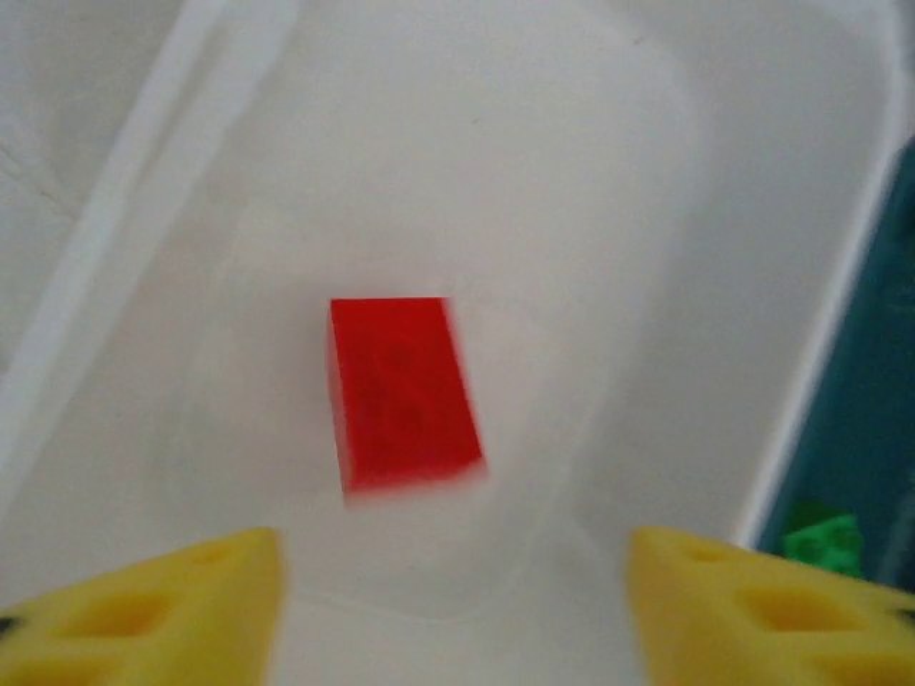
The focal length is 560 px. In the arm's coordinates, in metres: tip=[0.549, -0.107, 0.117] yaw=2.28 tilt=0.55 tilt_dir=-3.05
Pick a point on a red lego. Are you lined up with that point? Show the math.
Red lego: pixel (405, 429)
Where the gripper would land: (395, 495)
Error right in the picture: about 0.003 m
Error up in the picture: about 0.014 m
Picture right, in the arm's axes = (cos(yaw), sin(yaw)) = (cos(2.28), sin(2.28)) = (-0.651, 0.759)
Picture up, in the arm's axes = (-sin(yaw), cos(yaw)) = (-0.759, -0.651)
Move = error right * picture right + error up * picture up = 0.003 * (-0.651, 0.759) + 0.014 * (-0.759, -0.651) = (-0.013, -0.007) m
New position = tip + move = (0.549, -0.107) + (-0.013, -0.007) = (0.536, -0.114) m
Length of the move = sqrt((-0.013)^2 + (-0.007)^2) = 0.015 m
Lined up (within 0.02 m)? 0.015 < 0.02, so yes
